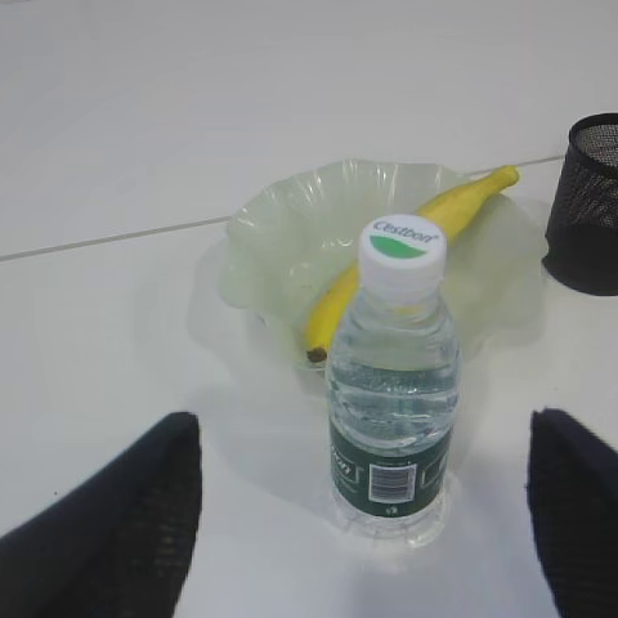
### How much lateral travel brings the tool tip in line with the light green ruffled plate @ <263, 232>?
Laterally, the light green ruffled plate @ <263, 232> lies away from the gripper tips by 6.8 centimetres left.

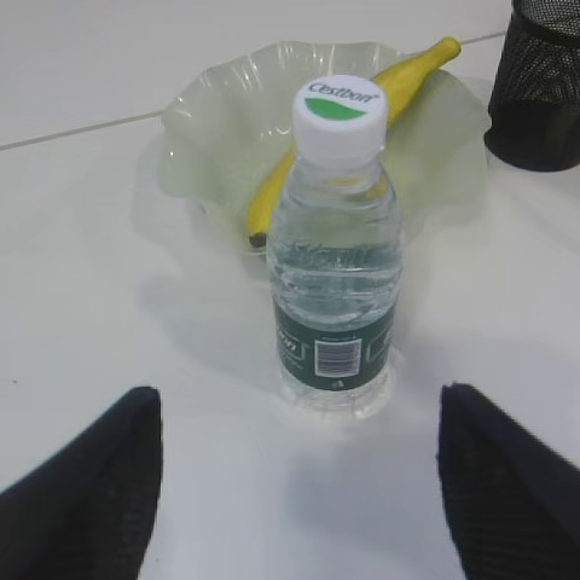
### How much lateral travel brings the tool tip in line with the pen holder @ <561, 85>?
Laterally, the pen holder @ <561, 85> lies away from the gripper tips by 17.0 centimetres right.

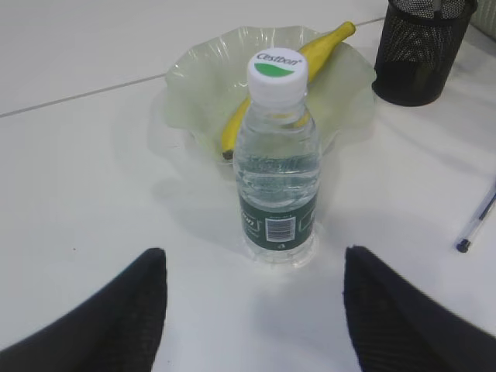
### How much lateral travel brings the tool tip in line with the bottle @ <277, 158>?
Laterally, the bottle @ <277, 158> lies away from the gripper tips by 1.5 centimetres right.

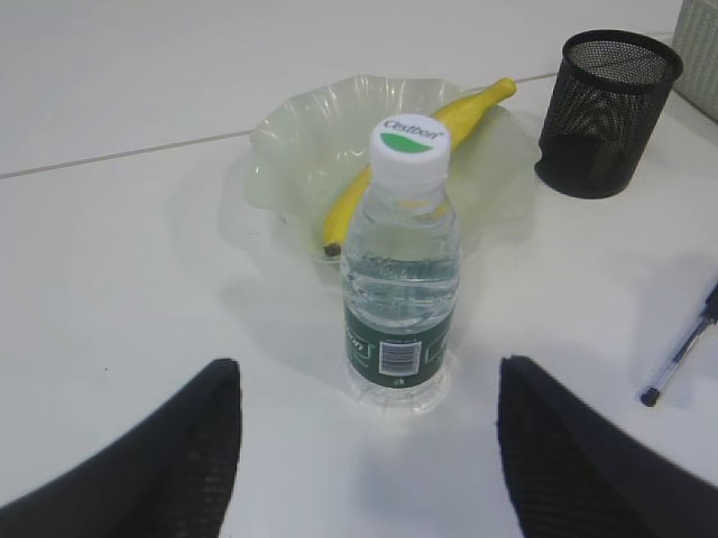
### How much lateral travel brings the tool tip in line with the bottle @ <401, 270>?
Laterally, the bottle @ <401, 270> lies away from the gripper tips by 1.5 centimetres right.

